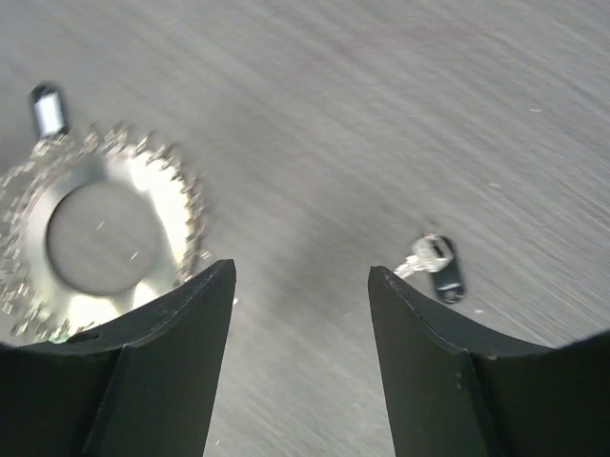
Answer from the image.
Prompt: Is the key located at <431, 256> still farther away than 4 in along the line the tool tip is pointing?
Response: no

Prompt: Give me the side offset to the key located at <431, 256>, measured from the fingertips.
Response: right by 4 in

